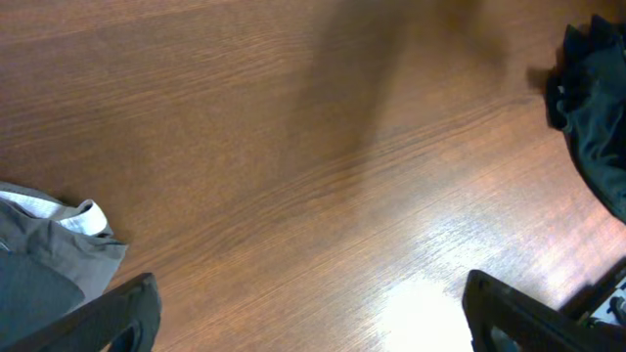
[request] Where is the grey garment located at (81, 255) left-right relative to the gripper fingers, and how far in cm? Answer in a sentence.
[reply] The lateral move that lines the hand up with the grey garment located at (81, 255) is 20.0 centimeters left.
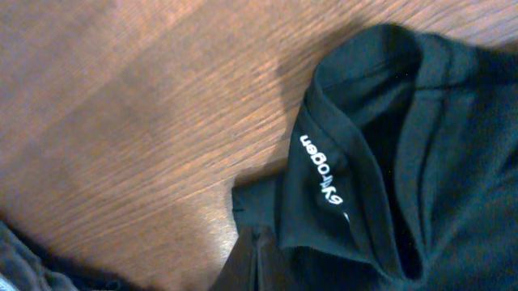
[request] Where is the black fabric located at (407, 118) left-right relative to the gripper fingers, and how far in cm? Answer in a sentence.
[reply] The lateral move that lines the hand up with the black fabric located at (407, 118) is 7.9 centimeters right.
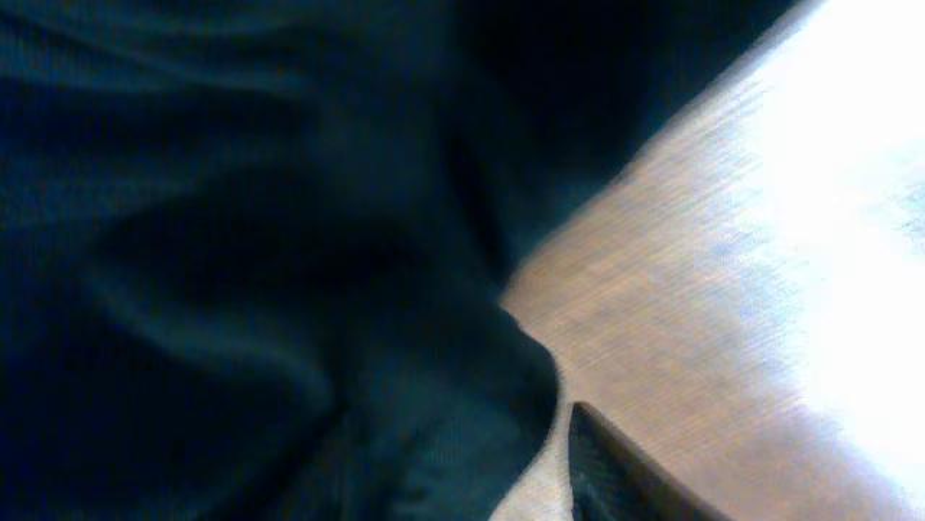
[request] Where is the black fabric located at (297, 167) left-right relative to the gripper fingers, and how far in cm? Answer in a sentence.
[reply] The lateral move that lines the hand up with the black fabric located at (297, 167) is 3.5 centimeters left.
